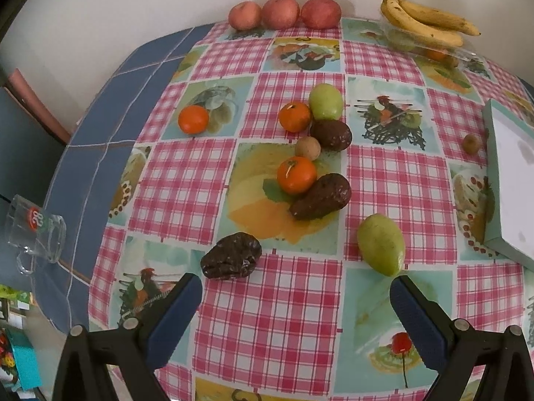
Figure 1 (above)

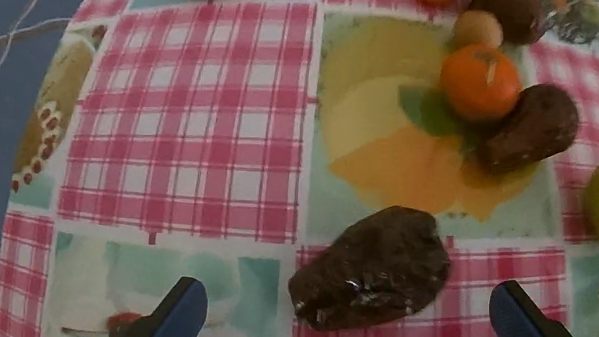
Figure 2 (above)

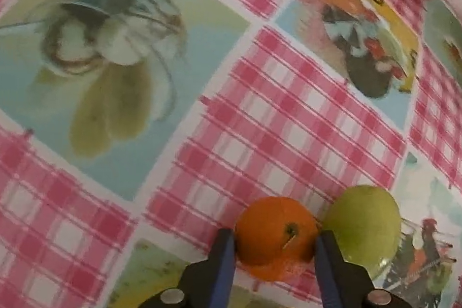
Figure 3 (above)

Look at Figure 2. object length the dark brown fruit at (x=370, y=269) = 5.2 cm
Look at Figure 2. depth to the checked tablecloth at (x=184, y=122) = 13.8 cm
